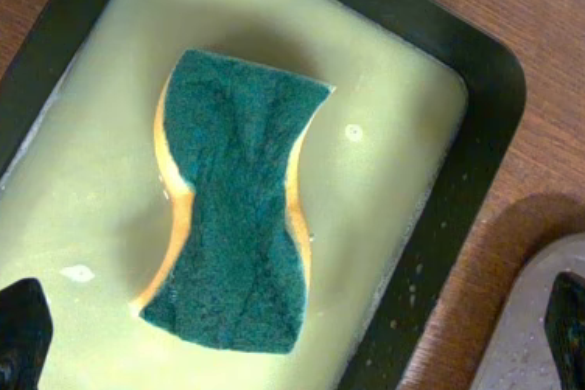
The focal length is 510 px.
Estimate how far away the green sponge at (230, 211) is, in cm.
20.3
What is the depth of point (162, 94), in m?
0.21
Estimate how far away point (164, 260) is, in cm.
20.6
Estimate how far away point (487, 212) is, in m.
0.26
